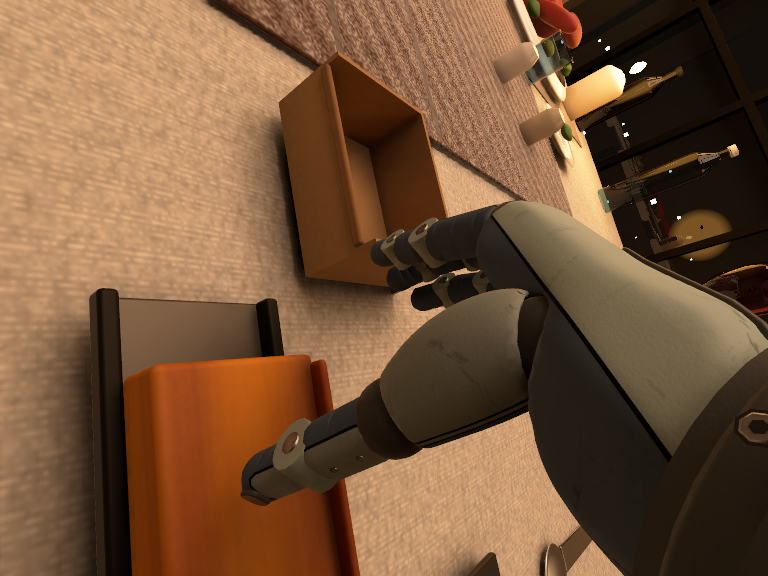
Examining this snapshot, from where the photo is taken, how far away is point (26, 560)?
0.133 m

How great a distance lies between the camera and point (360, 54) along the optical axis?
396mm

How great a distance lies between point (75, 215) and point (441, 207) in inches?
8.21

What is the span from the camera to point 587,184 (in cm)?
140.3

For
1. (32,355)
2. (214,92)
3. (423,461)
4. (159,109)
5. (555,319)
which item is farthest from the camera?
(423,461)

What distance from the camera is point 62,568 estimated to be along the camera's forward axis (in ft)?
0.457

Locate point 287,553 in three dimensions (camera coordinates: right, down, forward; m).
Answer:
(-0.033, 0.090, 0.143)

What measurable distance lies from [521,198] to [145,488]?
2.200 feet

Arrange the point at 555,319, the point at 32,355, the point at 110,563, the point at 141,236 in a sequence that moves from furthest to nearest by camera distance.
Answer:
the point at 141,236 → the point at 32,355 → the point at 110,563 → the point at 555,319

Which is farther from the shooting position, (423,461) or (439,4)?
(439,4)

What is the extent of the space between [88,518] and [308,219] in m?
0.169

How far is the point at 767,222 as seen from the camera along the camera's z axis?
95.10 inches

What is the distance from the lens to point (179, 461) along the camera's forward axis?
0.126 metres

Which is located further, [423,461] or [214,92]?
[423,461]

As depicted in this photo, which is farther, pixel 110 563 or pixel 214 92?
pixel 214 92

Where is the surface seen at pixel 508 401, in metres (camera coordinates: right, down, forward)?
(0.023, 0.021, 0.079)

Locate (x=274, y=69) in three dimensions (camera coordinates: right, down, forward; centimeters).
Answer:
(-7.8, -15.6, 30.3)

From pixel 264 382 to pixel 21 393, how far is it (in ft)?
0.263

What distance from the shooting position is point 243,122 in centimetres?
26.4

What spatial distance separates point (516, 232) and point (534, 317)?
0.029 meters

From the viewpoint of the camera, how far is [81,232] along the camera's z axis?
0.174 m

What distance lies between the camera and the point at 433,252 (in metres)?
0.146

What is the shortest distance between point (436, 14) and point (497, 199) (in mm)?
287
